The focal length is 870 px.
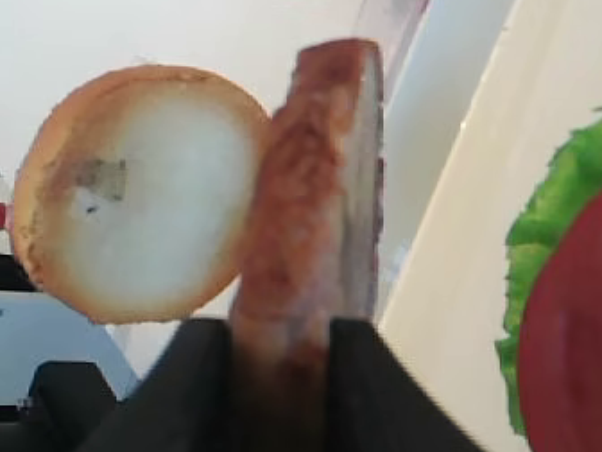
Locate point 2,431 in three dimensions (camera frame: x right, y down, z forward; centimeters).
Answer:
(-15.3, 10.5, 44.9)

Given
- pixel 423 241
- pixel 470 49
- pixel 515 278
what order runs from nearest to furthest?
pixel 515 278
pixel 470 49
pixel 423 241

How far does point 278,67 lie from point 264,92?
0.013 meters

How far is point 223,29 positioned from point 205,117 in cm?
11.3

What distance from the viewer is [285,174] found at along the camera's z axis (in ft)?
0.380

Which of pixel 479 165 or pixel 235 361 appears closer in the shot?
pixel 235 361

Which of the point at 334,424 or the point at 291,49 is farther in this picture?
the point at 291,49

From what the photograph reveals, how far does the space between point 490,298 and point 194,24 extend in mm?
221

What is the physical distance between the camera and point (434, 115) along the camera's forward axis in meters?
0.267

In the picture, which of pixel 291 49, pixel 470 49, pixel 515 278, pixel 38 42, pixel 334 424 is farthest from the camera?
pixel 38 42

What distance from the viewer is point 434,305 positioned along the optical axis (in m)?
0.276

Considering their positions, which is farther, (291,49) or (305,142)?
(291,49)

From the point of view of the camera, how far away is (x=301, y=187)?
114mm

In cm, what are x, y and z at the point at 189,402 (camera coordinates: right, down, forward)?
(-1.2, 1.9, 9.4)

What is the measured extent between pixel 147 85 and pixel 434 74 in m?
0.091

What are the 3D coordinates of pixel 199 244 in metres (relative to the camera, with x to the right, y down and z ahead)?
(-0.036, 0.007, 0.311)

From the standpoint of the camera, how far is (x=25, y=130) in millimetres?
574

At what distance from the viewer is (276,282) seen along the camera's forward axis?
0.109 m

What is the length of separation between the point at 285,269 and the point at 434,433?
0.099 feet

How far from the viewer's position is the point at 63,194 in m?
0.277

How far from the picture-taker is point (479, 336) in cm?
26.2

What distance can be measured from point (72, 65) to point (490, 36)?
0.333 metres

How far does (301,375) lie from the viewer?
0.352 feet
